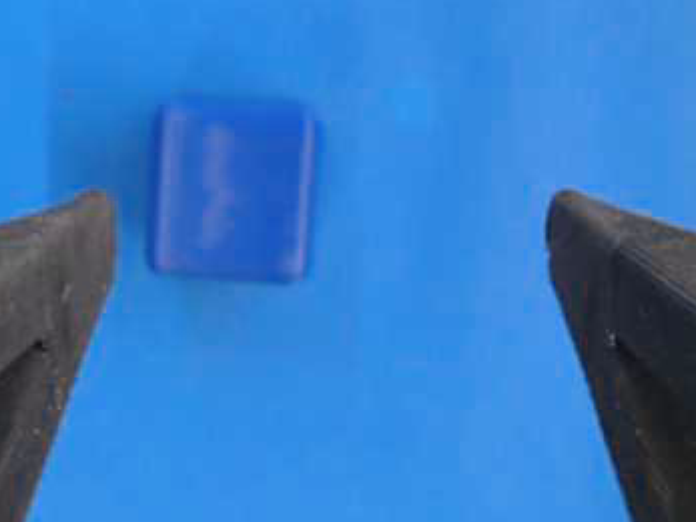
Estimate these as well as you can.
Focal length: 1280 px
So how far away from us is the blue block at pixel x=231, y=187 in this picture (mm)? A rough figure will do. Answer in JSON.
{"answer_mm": 295}
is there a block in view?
yes, there's one lying on the surface.
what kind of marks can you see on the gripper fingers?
they have small light specks and scuffs on their dark surface.
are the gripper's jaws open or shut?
open, spread wide apart
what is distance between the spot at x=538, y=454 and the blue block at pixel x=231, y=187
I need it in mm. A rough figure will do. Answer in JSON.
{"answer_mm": 119}
